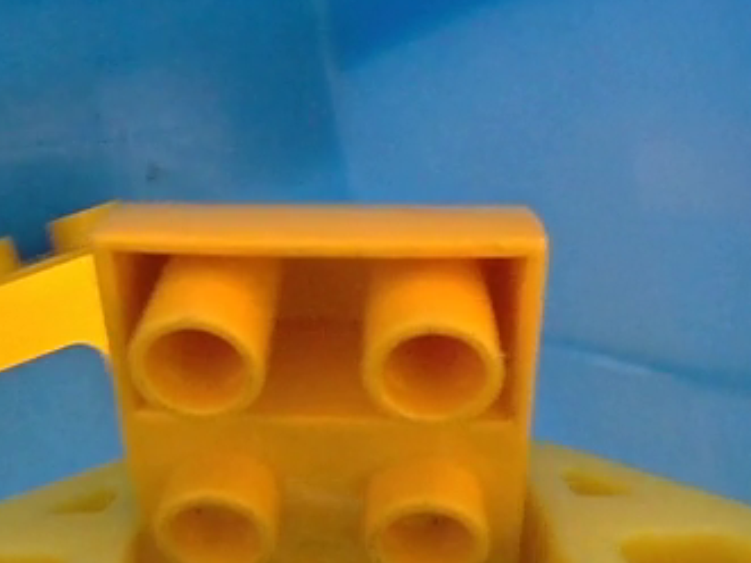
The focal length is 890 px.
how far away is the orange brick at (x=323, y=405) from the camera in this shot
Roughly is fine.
0.07 m
